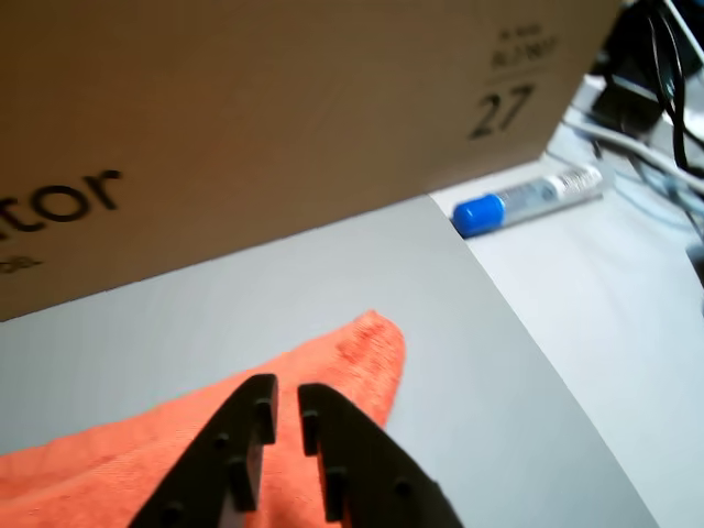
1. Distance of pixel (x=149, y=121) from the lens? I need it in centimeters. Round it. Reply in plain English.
The camera sees pixel (x=149, y=121) at a depth of 17 centimeters.
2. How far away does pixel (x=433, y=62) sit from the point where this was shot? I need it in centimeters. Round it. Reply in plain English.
Seen from the camera, pixel (x=433, y=62) lies at a depth of 21 centimeters.
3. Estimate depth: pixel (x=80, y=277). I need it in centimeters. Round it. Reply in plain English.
Pixel (x=80, y=277) has a depth from the camera of 22 centimeters.
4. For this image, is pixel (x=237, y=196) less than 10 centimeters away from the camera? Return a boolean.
false
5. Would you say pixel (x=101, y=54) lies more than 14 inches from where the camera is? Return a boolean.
false
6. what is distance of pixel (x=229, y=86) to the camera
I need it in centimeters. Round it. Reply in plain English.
In this image, the depth of pixel (x=229, y=86) is roughly 18 centimeters.
